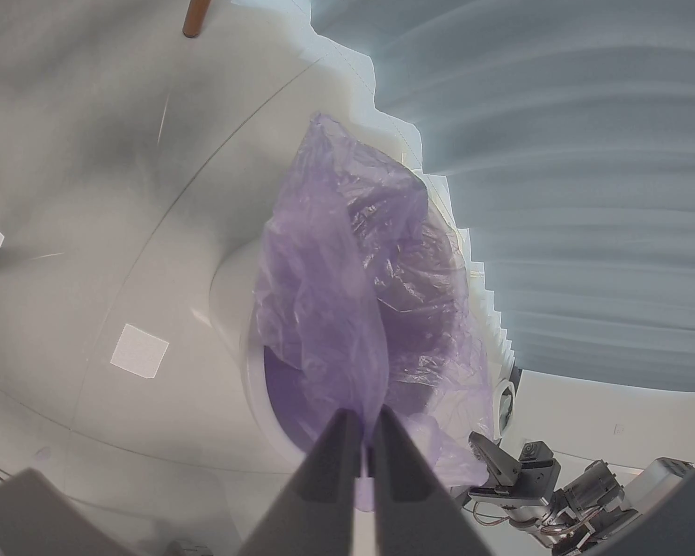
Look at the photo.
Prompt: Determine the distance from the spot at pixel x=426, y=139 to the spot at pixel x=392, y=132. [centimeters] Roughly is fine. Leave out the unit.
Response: 9

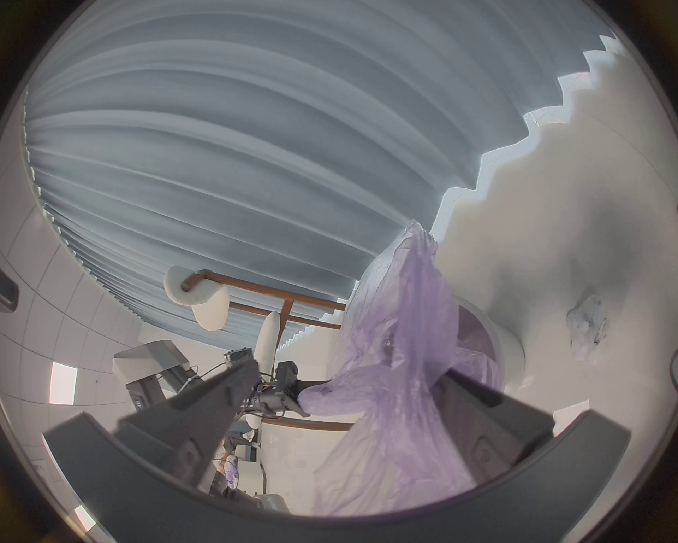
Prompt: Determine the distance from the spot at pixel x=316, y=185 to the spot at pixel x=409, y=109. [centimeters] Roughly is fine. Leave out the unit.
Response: 36

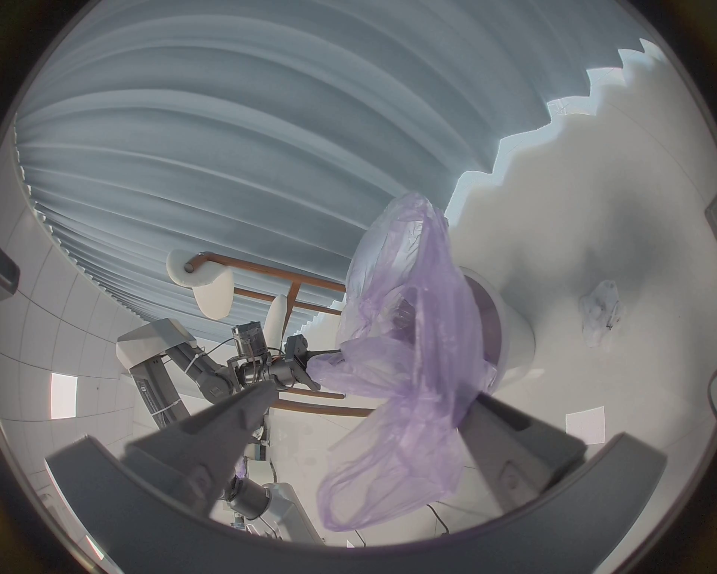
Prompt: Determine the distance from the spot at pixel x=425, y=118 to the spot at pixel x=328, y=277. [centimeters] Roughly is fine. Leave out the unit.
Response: 81

